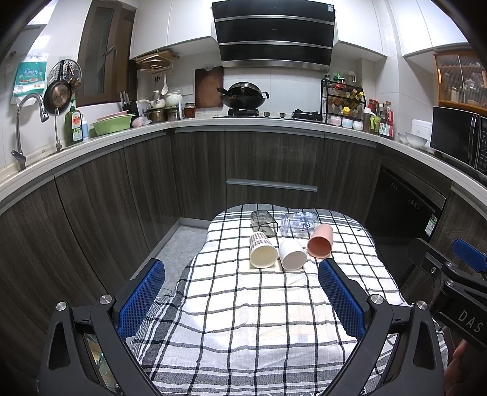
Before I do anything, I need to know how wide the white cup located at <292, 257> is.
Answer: ~6.6 centimeters
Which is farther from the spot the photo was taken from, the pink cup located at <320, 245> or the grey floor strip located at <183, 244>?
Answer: the grey floor strip
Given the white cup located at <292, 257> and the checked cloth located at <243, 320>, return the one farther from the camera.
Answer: the white cup
